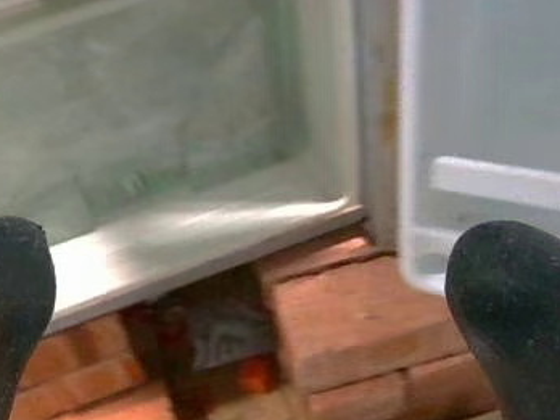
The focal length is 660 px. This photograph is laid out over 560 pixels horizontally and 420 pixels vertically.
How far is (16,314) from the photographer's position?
87 millimetres

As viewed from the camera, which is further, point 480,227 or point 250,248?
point 250,248

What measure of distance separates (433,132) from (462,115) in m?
0.030

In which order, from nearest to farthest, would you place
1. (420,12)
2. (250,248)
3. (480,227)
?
1. (480,227)
2. (420,12)
3. (250,248)

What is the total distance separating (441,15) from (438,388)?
0.410 meters

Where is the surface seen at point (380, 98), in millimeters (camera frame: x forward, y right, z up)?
(515, 77, 86)

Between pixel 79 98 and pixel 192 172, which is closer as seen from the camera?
pixel 79 98

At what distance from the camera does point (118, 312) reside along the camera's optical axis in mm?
650

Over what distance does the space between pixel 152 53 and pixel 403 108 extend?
25.6cm

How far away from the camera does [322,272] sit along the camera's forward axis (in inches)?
25.79

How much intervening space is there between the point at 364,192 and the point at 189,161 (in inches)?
7.04

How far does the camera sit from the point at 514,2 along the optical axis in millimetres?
418

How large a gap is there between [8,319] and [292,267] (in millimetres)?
578

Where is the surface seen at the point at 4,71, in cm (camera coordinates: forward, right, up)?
(51.8, -22.9, 11.5)

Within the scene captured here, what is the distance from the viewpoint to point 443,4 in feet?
1.224

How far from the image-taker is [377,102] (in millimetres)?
522

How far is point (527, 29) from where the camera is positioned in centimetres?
42.8

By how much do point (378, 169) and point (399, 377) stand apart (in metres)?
0.207

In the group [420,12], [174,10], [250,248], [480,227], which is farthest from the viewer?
[250,248]

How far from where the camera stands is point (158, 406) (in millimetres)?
705

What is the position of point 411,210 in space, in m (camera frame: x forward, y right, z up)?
(0.460, 0.090, 0.000)

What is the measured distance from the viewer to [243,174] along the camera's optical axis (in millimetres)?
689

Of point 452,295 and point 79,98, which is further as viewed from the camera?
point 79,98
